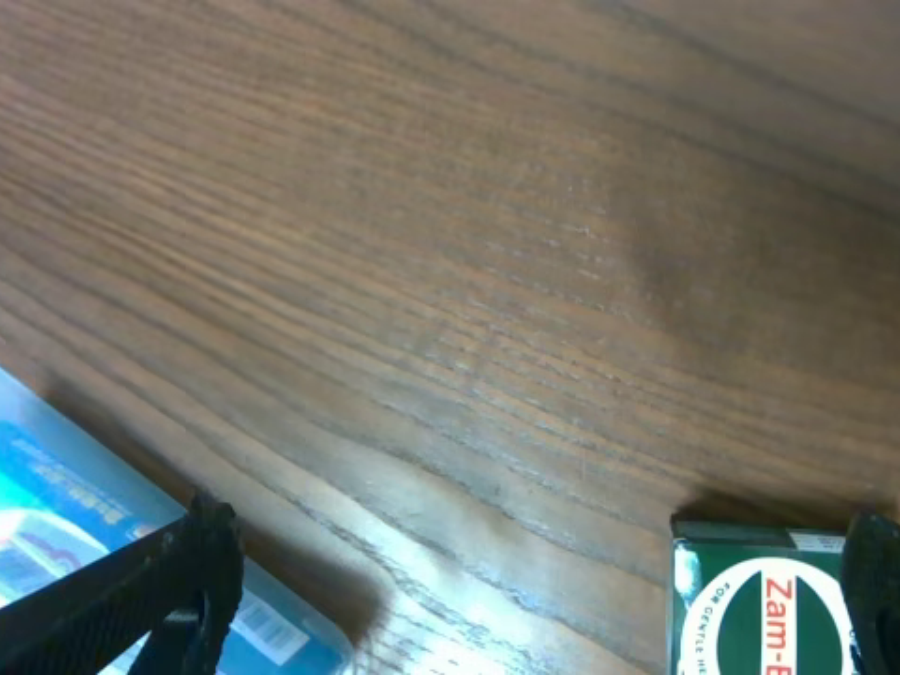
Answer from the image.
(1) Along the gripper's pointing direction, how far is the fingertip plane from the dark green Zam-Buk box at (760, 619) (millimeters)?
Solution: 57
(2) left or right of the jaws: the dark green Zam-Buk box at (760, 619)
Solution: right
